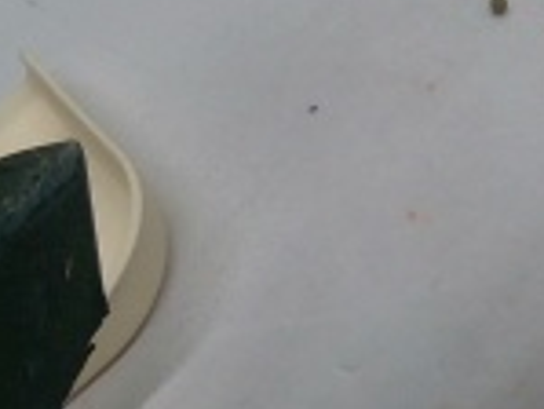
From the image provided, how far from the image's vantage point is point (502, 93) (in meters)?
0.184

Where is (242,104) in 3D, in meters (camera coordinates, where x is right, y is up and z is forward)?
(-0.007, 0.026, 0.212)

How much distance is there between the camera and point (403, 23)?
0.209m

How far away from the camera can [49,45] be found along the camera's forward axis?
0.258 metres

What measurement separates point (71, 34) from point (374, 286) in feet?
0.465

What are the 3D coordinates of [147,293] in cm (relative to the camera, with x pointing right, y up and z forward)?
(-2.7, -2.0, 17.9)

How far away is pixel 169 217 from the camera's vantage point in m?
0.198

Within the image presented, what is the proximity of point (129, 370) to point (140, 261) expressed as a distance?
2.5 centimetres

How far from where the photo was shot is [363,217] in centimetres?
17.8

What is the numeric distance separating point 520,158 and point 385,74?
0.148ft

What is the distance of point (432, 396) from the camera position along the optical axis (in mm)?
148

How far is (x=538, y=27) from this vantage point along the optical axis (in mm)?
192

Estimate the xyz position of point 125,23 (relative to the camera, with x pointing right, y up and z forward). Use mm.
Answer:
(-44, 55, 251)

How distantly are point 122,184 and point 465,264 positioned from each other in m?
0.086

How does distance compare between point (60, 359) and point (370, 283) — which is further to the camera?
point (370, 283)

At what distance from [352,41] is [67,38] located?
96 millimetres

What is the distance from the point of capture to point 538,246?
0.159 m

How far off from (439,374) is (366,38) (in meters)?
0.098

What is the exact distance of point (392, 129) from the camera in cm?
19.0

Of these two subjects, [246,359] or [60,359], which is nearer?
[60,359]
